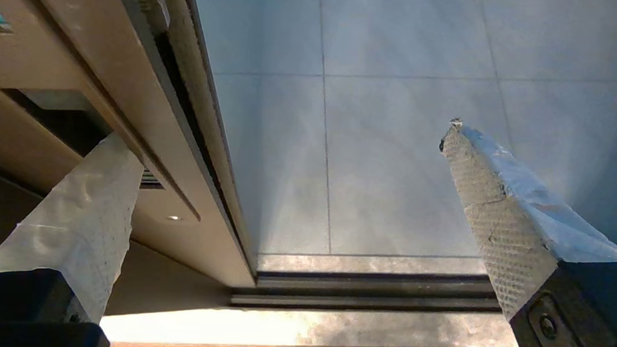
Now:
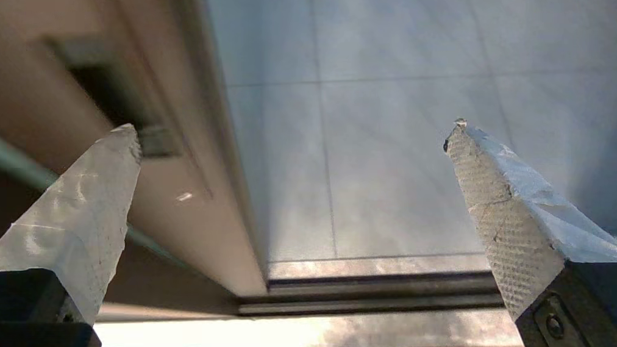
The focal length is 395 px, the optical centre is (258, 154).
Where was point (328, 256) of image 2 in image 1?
[323, 251]
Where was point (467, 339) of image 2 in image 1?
[455, 341]
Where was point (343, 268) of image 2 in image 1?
[337, 264]
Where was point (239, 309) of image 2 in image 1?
[231, 299]
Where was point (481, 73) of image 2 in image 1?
[488, 77]
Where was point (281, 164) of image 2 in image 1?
[281, 157]
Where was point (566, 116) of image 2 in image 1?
[569, 125]
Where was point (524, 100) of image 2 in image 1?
[529, 108]
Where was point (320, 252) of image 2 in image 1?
[314, 247]
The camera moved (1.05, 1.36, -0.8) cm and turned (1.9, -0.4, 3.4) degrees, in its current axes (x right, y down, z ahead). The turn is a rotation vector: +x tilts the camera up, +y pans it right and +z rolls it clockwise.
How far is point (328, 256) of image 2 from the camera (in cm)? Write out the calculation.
Same point in image 1: (323, 251)
Lens distortion: small
With the camera's turn undone = (323, 251) rotated by (-1.9, 0.4, -3.4) degrees = (332, 261)
Parallax in y = 261 − 256 = 5 px, too small to triangulate
Depth ≈ 113.9 cm
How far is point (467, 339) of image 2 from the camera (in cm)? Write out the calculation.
Same point in image 1: (455, 341)
Lens distortion: small
With the camera's turn undone = (455, 341) rotated by (-1.9, 0.4, -3.4) degrees = (473, 346)
Parallax in y = 346 − 339 = 7 px, too small to triangulate
Depth ≈ 100.3 cm
